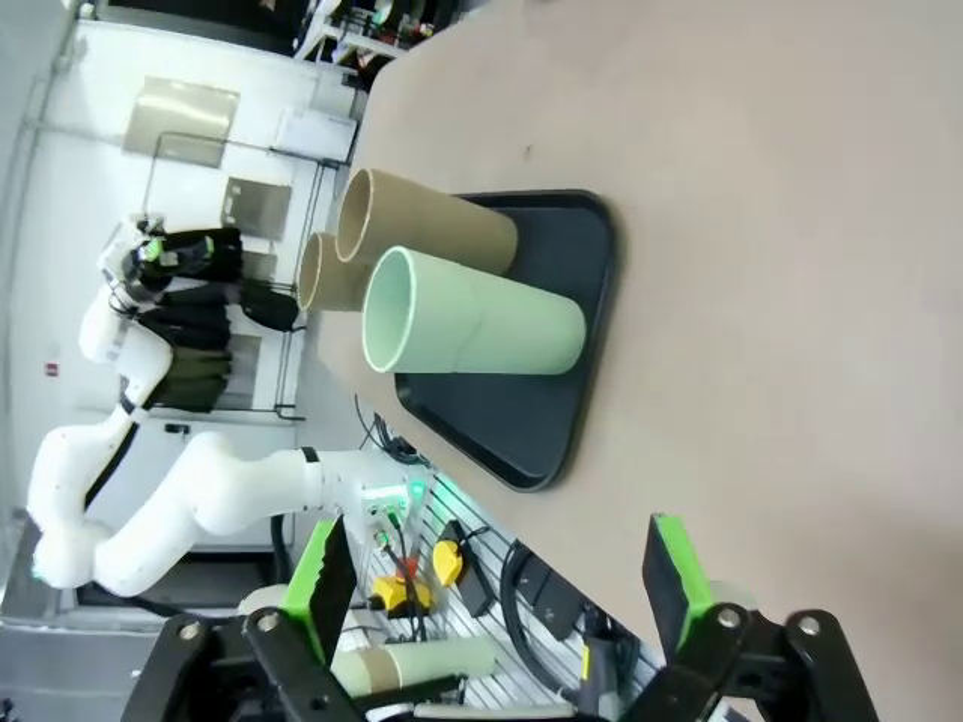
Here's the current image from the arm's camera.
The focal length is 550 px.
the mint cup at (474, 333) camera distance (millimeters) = 367
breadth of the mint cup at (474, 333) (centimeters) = 7
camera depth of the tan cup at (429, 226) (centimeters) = 46
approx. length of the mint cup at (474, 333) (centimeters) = 17
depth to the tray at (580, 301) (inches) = 17
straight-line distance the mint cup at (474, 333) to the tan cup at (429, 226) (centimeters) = 14
